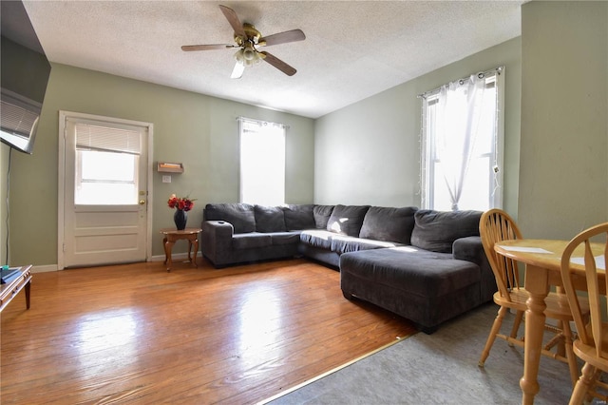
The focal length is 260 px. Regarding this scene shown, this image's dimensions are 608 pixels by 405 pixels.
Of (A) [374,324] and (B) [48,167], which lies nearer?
(A) [374,324]

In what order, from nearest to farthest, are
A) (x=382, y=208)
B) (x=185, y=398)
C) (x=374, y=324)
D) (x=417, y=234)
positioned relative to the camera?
(x=185, y=398) → (x=374, y=324) → (x=417, y=234) → (x=382, y=208)

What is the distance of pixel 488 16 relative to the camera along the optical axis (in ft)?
7.76

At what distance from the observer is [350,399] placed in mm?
1271

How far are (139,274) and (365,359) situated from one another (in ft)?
9.80

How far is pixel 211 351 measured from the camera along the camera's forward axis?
5.45ft

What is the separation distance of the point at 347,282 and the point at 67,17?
3643mm

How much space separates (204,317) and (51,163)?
10.1 ft

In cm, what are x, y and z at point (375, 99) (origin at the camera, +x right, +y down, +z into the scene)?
(116, -166, 418)

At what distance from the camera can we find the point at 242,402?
1.25 metres

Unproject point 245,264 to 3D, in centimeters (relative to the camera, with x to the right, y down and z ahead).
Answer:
(-86, 92, 383)

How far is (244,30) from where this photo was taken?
7.91 feet

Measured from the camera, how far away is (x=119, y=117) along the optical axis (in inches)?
146

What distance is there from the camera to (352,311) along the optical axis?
2.26 m

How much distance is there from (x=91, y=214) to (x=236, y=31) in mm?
3116

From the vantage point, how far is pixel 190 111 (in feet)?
13.8

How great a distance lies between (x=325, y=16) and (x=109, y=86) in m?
3.19

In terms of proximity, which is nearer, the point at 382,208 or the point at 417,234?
the point at 417,234

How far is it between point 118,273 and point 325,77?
12.4 ft

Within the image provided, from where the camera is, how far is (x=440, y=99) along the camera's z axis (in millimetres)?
3258

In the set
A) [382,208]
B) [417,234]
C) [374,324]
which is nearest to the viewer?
[374,324]

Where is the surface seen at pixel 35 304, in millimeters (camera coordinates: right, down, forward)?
(-2391, 910, 2314)

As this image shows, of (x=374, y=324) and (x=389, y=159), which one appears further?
(x=389, y=159)
